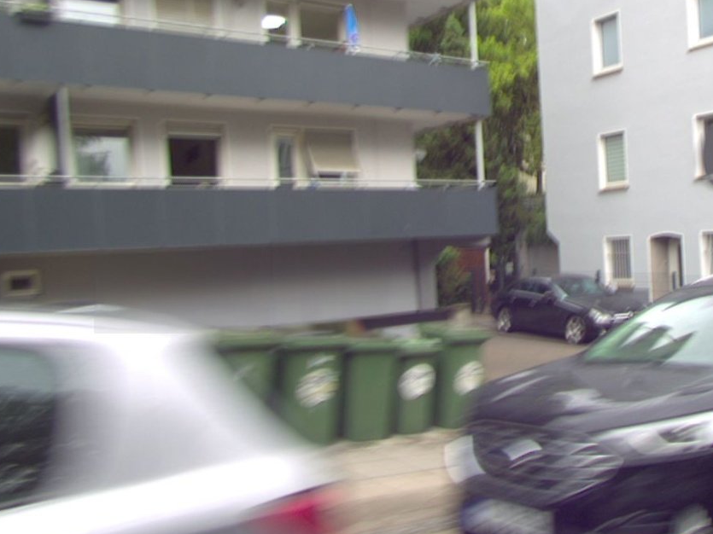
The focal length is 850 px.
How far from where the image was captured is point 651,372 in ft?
13.7

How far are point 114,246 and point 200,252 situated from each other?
2.38 metres

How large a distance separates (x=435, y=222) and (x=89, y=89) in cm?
735

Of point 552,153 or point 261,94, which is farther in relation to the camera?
point 552,153

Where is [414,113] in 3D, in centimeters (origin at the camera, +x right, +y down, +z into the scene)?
(141, -345, 1999)

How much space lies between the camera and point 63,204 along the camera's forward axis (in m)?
15.7

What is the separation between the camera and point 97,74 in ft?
52.3

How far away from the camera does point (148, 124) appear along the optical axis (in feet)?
58.5

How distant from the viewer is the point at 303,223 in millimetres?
17761

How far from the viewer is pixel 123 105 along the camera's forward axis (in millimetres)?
17591

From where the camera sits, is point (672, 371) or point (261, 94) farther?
point (261, 94)

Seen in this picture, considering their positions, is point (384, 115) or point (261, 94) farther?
point (384, 115)

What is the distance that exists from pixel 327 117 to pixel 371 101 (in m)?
1.44

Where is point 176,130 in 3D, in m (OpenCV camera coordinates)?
(-3.50, -2.63, 18.15)

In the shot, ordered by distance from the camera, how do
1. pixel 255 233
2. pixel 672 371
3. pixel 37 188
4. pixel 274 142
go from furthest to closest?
pixel 274 142, pixel 255 233, pixel 37 188, pixel 672 371

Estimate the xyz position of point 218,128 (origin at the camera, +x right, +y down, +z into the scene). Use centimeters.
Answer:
(-276, -276, 1854)

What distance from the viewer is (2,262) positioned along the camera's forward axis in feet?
54.4

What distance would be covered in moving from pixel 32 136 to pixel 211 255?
3.81m

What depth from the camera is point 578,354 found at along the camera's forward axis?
5023mm

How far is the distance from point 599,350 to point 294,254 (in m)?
14.4

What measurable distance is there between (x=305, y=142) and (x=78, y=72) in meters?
5.07

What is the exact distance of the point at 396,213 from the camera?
18.8 metres

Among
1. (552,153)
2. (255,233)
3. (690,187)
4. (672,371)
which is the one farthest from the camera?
(552,153)
